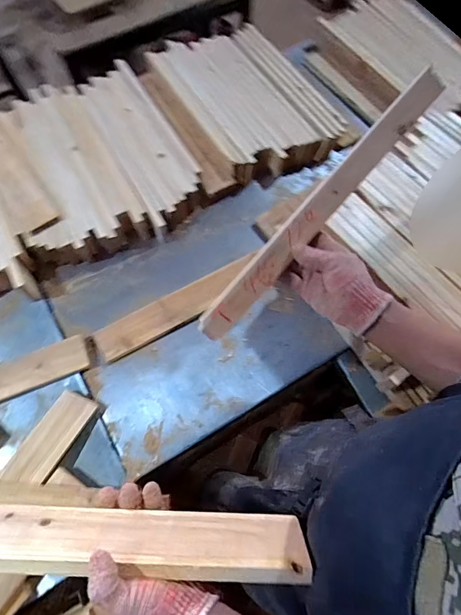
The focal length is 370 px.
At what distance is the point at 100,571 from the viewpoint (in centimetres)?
36.1

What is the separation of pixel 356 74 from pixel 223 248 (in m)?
0.99

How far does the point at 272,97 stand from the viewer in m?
1.08

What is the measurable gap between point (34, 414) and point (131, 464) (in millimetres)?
239

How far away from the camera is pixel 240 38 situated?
114.4 centimetres

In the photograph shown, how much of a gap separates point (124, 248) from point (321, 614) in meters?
0.79

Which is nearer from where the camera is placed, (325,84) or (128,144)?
(128,144)

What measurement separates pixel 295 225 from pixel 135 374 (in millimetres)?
509

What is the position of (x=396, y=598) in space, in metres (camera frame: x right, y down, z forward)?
(0.102, 0.179, 0.228)

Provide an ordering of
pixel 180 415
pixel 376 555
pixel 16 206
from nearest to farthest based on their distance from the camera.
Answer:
pixel 376 555 → pixel 180 415 → pixel 16 206

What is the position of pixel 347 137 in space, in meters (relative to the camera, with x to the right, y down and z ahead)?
(0.337, -0.489, 1.069)

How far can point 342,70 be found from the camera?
137.5 cm

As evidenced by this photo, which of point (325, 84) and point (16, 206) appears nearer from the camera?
point (16, 206)

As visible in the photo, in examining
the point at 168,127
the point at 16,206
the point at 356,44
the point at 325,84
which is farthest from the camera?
the point at 356,44

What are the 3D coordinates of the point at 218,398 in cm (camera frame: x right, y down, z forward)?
(-2.6, 19.7, 80.2)

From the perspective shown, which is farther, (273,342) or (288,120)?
(288,120)

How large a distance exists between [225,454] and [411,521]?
3.883 ft

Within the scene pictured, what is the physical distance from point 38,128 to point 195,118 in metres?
0.43

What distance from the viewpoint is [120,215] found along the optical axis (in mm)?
898

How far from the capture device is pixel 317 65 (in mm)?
1300

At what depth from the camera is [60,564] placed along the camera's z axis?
377 millimetres

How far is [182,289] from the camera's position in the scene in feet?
2.90

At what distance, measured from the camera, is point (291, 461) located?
574mm
